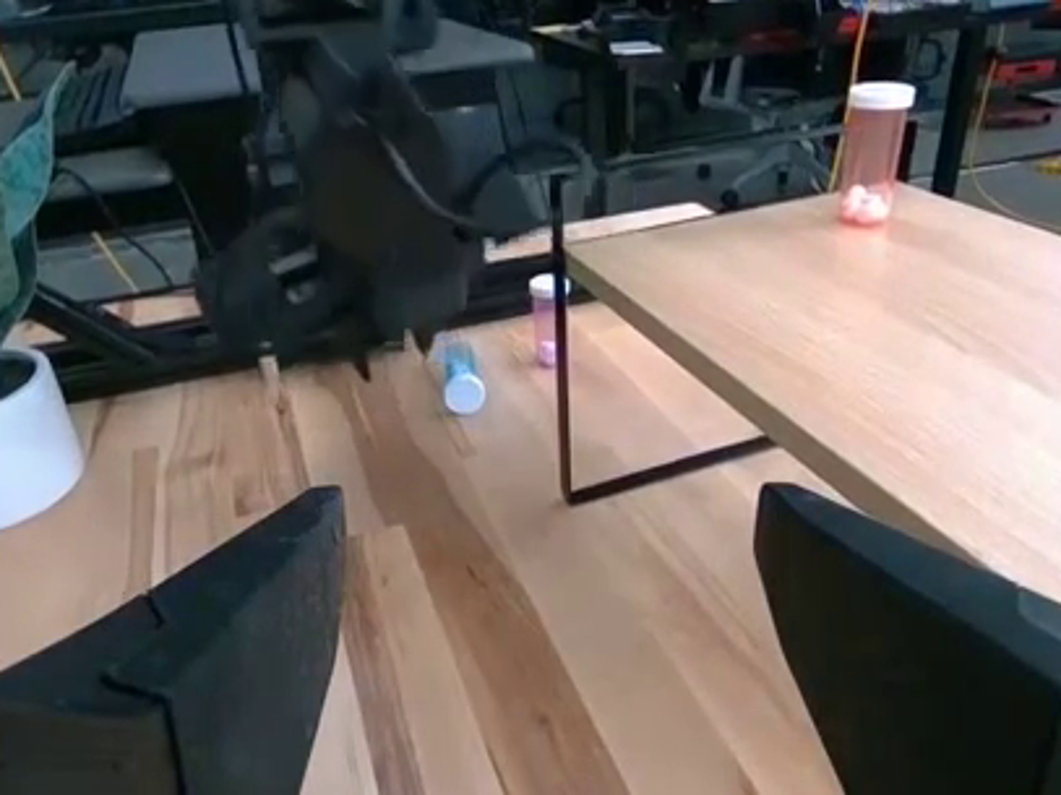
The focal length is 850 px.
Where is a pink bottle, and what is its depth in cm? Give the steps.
Pixel: (879, 100)
Edges: (865, 226), (883, 81)
Span in pixels = sqrt((883 - 865)^2 + (226 - 81)^2) = 146 px
Actual span ≈ 6.5 cm
Distance from the camera = focal length * actual span / span in pixels = 850 * 6.5 / 146 = 37.8 cm
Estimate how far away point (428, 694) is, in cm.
35.4
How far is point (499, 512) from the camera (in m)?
0.460
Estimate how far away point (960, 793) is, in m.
0.068
